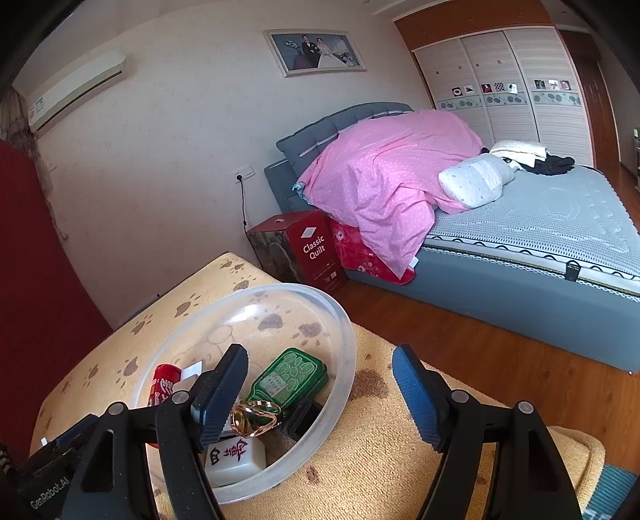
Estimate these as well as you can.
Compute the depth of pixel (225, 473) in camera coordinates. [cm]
10.7 centimetres.

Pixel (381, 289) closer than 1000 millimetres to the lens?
No.

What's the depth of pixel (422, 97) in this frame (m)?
2.492 metres.

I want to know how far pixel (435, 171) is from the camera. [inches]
39.5 inches.

